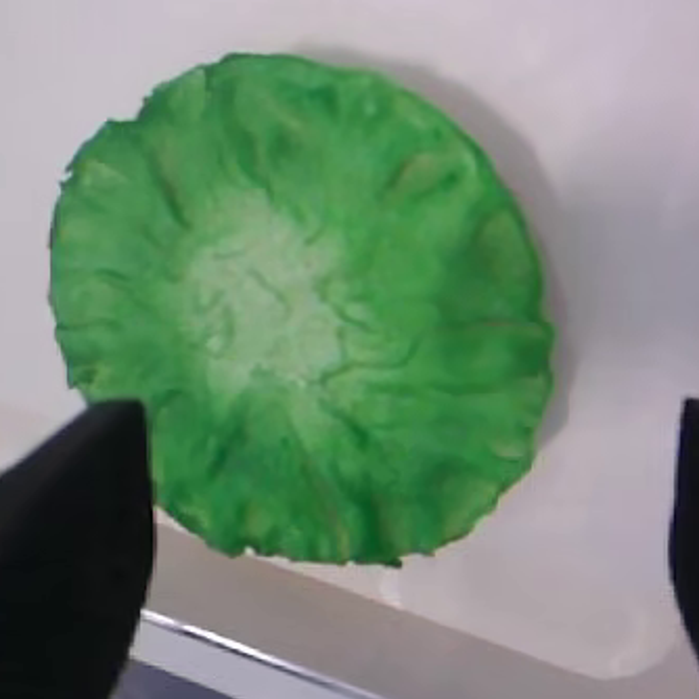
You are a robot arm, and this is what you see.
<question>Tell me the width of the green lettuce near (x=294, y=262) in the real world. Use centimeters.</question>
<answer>11.4</answer>
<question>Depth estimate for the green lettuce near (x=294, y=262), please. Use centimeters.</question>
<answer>22.4</answer>
